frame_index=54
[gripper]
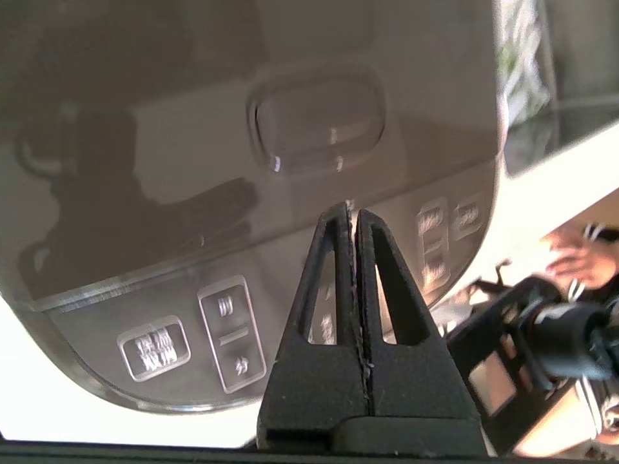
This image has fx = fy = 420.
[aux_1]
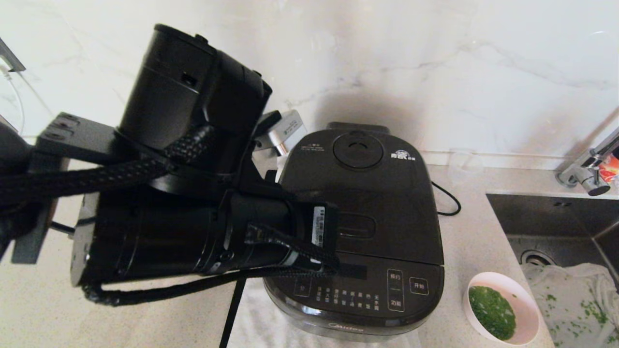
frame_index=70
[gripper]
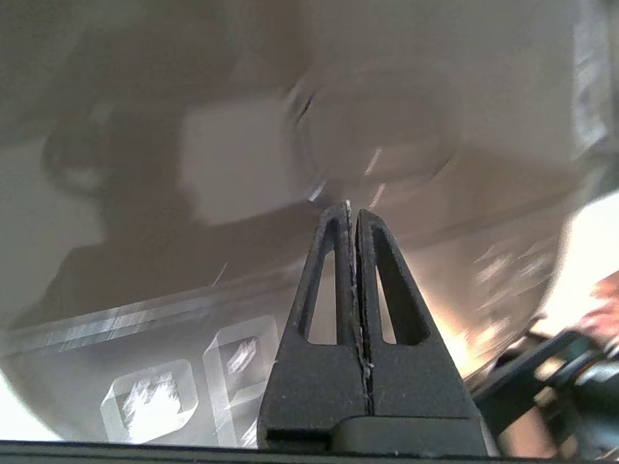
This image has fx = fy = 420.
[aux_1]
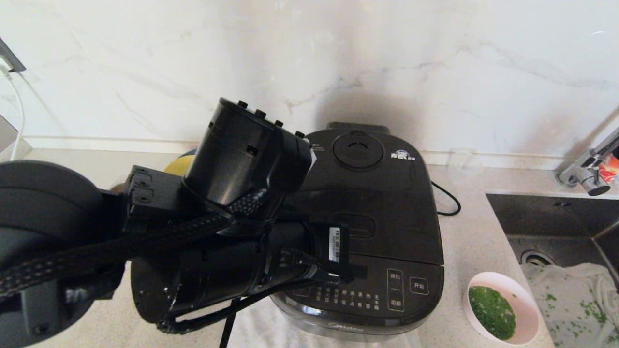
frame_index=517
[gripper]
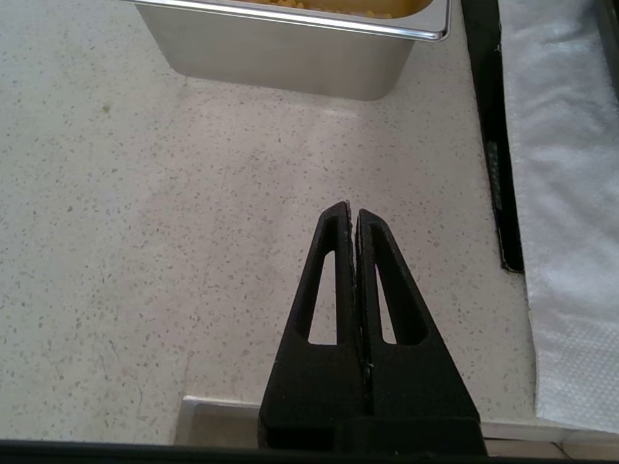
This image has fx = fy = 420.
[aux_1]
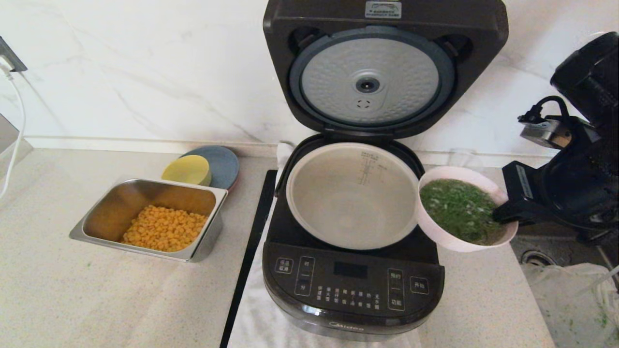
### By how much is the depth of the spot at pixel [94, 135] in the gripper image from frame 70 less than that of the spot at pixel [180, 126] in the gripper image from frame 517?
9.7 inches

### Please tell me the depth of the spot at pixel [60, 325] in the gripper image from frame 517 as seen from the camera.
11.6 inches

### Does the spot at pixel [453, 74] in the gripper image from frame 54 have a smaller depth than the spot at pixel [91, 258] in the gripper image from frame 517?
yes

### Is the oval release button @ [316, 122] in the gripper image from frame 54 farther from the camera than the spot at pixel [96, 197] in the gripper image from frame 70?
yes

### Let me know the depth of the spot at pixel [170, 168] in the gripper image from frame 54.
5.6 inches

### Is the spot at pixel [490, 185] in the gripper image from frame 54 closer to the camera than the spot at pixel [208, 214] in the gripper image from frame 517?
yes

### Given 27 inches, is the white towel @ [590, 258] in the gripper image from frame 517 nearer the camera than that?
yes

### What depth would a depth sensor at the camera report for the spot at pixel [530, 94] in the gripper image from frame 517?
14.9 inches

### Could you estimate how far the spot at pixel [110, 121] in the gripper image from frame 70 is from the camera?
5.1 inches

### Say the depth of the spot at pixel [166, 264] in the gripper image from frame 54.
5.7 inches

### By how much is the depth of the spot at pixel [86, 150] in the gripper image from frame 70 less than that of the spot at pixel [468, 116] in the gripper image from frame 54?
3.0 inches

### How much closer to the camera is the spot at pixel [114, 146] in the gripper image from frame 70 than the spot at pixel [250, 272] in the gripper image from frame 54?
1.2 inches

